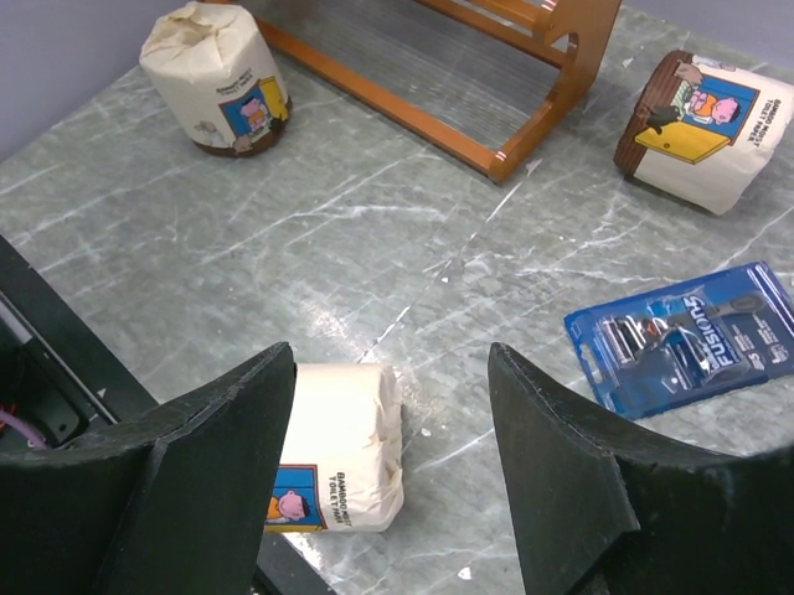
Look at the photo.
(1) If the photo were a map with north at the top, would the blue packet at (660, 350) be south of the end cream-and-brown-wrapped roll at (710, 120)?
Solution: yes
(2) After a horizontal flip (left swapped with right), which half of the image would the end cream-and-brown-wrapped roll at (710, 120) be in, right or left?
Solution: left
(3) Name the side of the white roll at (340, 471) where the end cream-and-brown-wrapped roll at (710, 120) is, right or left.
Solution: right
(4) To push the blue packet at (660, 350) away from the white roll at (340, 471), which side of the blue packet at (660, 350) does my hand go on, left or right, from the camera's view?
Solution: left
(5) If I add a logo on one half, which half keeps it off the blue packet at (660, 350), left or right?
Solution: left
